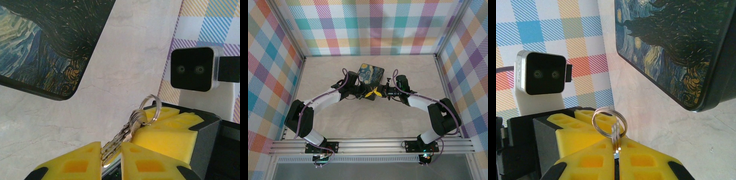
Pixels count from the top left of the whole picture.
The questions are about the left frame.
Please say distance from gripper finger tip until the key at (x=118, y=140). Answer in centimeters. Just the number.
0.7
